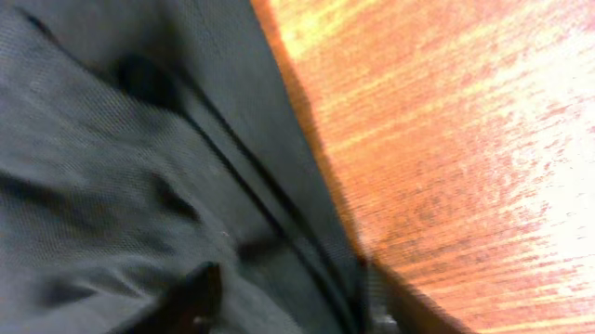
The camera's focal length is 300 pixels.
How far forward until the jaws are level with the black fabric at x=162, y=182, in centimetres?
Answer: Approx. 2 cm.
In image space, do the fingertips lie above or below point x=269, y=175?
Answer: Below.
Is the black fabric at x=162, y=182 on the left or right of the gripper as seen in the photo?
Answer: Left.
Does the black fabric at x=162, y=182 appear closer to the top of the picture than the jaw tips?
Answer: Yes.
